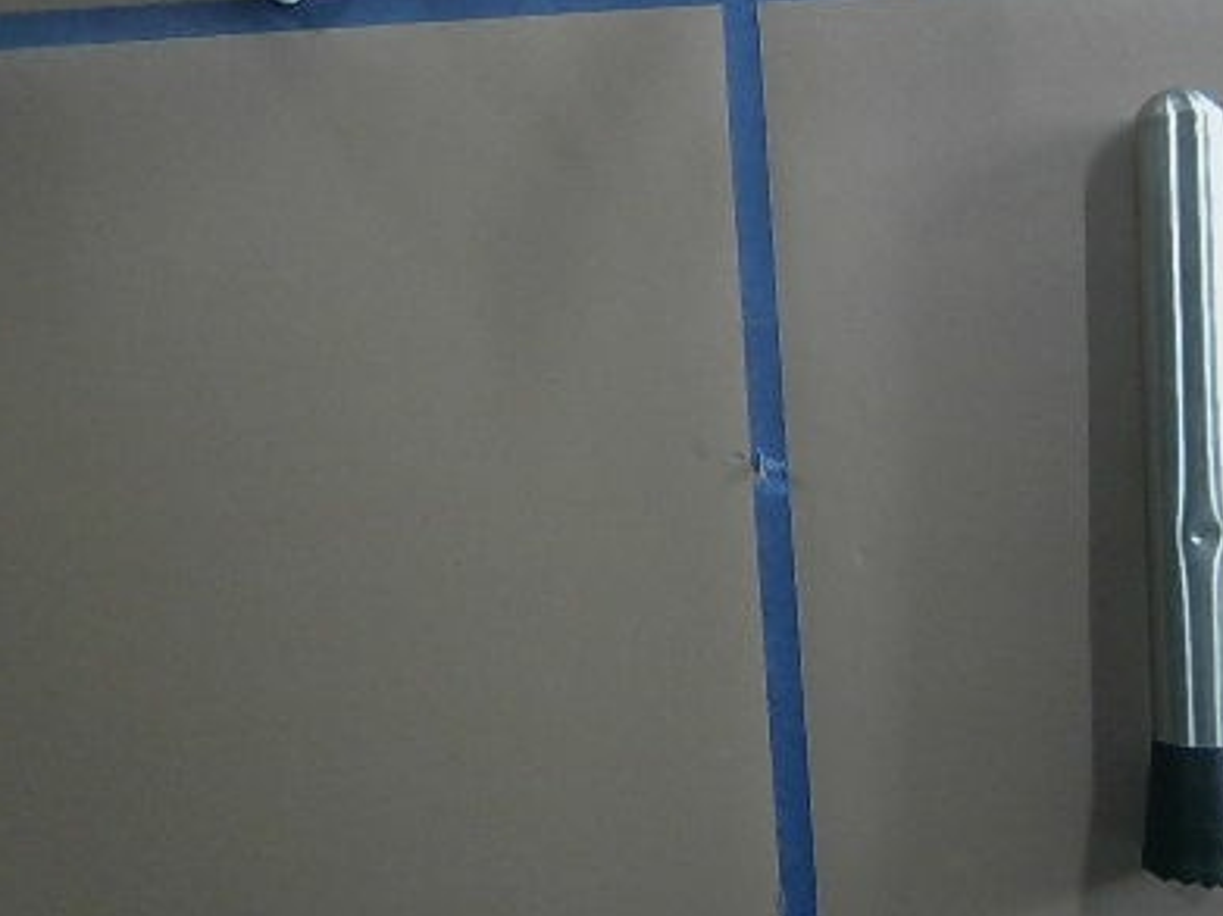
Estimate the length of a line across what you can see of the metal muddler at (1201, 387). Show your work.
Actual size ~ 20.6 cm
Edge pixels: (1200, 92), (1204, 883)
Apparent size = sqrt((1204 - 1200)**2 + (883 - 92)**2) = 791 px
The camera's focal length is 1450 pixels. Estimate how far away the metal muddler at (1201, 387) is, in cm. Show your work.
Distance = focal length * actual size / apparent size = 1450 * 20.6 / 791 = 37.8 cm
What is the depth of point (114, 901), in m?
0.394
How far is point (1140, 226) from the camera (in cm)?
39.6
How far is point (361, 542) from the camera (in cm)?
39.7
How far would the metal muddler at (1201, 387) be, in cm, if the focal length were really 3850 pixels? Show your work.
Distance = focal length * actual size / apparent size = 3850 * 20.6 / 791 = 100.3 cm
